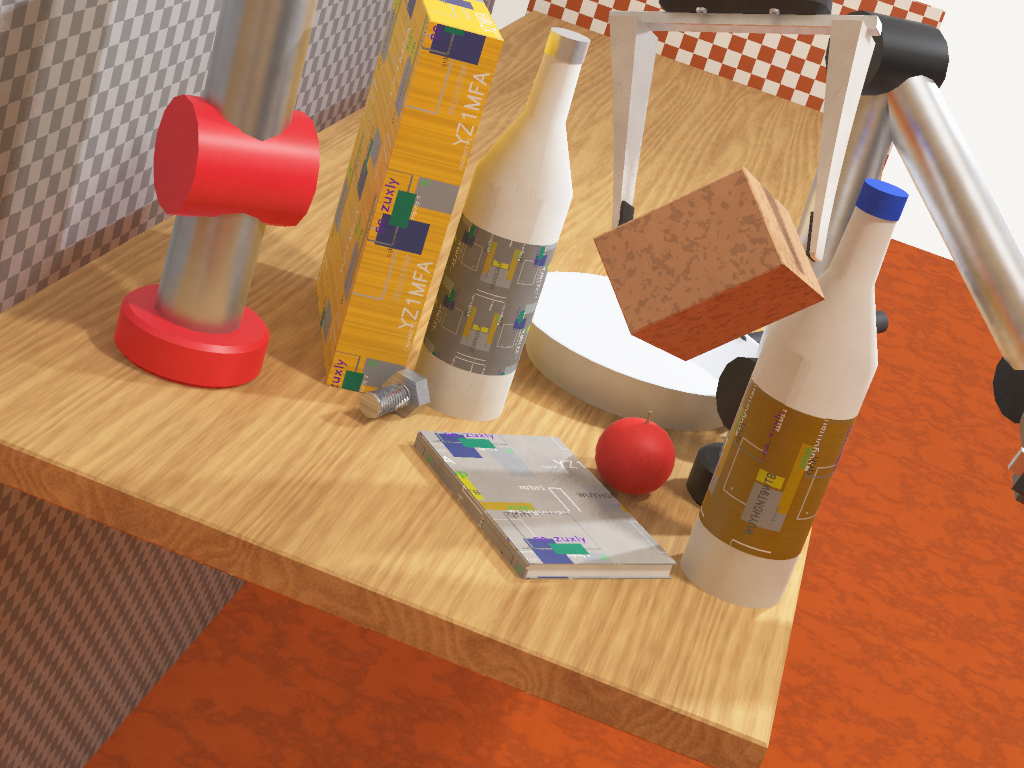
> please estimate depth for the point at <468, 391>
around 1.38 m
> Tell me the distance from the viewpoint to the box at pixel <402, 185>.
around 1.31 m
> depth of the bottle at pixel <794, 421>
around 1.19 m
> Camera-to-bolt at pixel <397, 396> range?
around 1.34 m
